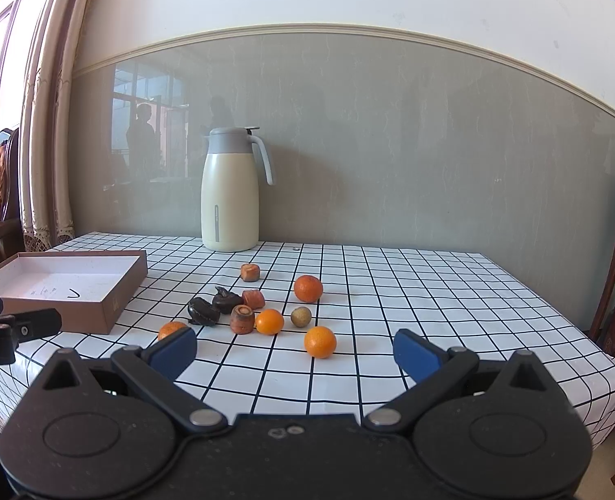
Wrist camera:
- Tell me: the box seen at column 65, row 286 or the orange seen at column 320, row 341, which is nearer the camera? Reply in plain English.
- It's the orange.
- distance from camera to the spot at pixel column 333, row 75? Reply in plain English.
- Roughly 662 mm.
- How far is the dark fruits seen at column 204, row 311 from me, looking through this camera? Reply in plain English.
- Roughly 355 mm from the viewpoint.
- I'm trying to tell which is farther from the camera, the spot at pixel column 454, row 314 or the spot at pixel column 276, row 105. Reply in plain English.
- The spot at pixel column 276, row 105 is farther.
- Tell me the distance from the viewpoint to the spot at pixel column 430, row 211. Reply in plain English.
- 730 mm.
